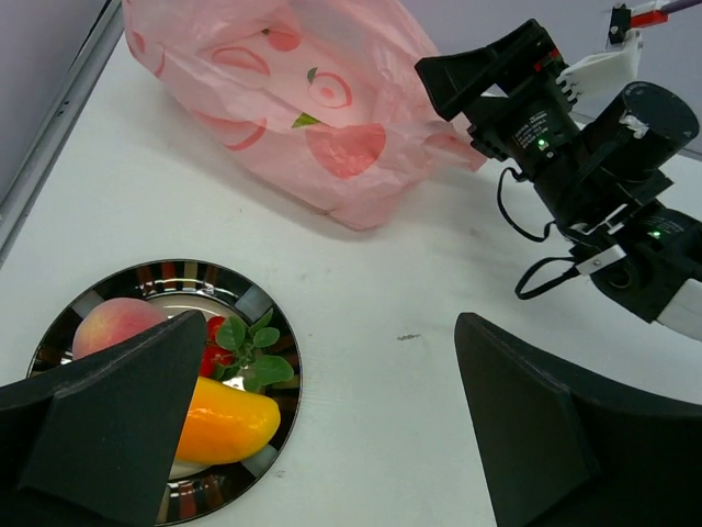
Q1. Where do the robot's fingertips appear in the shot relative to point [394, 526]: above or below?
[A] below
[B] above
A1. B

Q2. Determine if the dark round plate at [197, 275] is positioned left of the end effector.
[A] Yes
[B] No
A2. A

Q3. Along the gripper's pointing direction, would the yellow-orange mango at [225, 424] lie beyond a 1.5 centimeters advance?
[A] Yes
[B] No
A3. A

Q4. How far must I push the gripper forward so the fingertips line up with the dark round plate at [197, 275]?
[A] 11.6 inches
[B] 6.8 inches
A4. B

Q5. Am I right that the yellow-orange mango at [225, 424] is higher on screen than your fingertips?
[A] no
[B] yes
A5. A

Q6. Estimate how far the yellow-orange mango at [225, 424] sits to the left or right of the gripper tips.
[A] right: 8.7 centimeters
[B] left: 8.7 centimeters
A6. B

